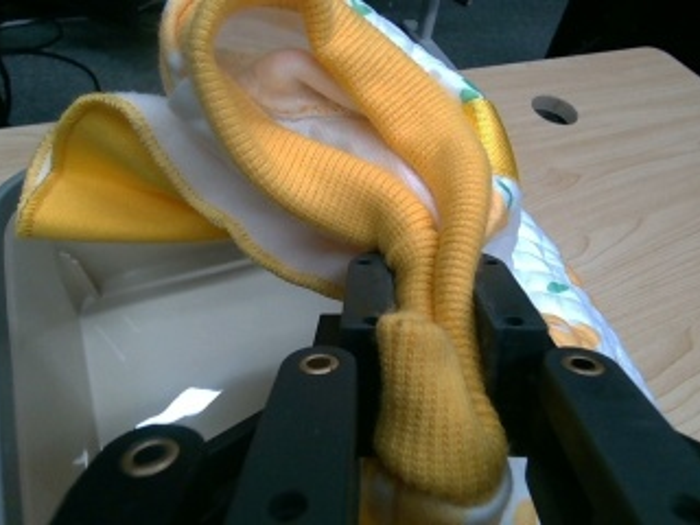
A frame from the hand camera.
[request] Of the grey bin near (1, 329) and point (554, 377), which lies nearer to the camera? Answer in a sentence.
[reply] Of the grey bin near (1, 329) and point (554, 377), nearest the camera position is point (554, 377).
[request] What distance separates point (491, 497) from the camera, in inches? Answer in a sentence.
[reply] Point (491, 497) has a depth from the camera of 2.7 in.
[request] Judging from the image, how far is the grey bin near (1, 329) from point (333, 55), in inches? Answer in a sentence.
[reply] The distance from the grey bin near (1, 329) to point (333, 55) is 6.4 in.
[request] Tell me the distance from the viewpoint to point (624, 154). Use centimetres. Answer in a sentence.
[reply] The depth of point (624, 154) is 44.0 cm.
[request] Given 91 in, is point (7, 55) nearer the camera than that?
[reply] Yep
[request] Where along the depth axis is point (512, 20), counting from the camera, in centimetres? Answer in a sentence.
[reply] Point (512, 20) has a depth from the camera of 198.3 cm.
